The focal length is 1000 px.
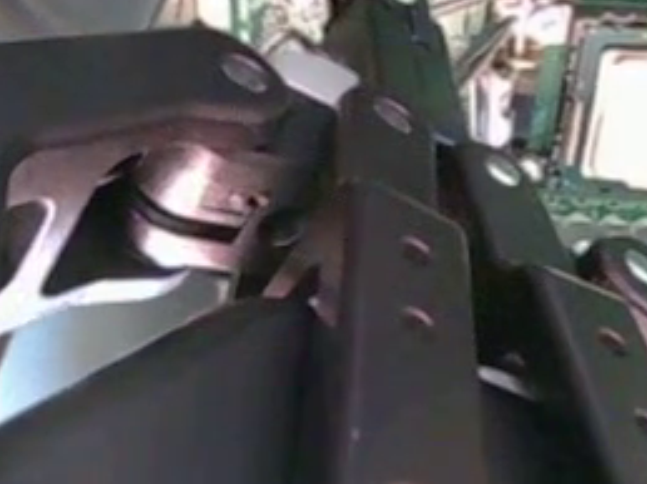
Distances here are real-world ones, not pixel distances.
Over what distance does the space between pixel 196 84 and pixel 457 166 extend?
3.3 cm

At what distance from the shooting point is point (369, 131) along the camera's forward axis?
11.0 centimetres

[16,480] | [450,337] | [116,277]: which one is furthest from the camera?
[116,277]

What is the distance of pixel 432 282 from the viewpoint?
85 mm

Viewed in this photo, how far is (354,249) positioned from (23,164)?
0.028m

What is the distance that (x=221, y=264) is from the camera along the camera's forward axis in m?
0.106

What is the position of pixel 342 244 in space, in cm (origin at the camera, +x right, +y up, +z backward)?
(0.2, 0.0, -8.5)

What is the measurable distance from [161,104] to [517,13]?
0.347 ft

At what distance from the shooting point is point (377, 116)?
0.114 m

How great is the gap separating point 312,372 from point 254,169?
0.109ft

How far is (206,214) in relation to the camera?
0.105 metres

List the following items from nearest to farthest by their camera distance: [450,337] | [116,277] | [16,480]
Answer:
[16,480] → [450,337] → [116,277]

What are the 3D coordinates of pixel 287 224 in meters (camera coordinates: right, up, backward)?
(-0.004, 0.002, -0.105)

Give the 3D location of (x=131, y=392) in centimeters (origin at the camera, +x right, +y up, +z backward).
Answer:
(-1.3, -1.0, -6.8)

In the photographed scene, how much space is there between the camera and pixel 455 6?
0.604 ft

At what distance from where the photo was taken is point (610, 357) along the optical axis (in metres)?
0.088

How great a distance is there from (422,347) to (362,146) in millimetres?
34

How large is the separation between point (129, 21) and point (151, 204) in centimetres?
7.3

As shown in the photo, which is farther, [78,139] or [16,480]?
[78,139]

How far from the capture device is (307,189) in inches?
4.22

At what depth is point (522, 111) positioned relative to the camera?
197 millimetres

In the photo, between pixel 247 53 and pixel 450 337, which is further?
pixel 247 53
